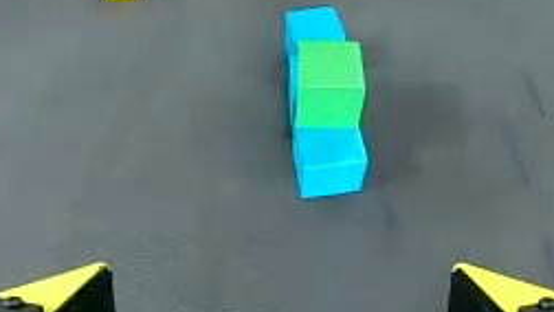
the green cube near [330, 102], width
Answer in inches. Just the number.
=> 1.1
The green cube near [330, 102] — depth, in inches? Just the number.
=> 8.1
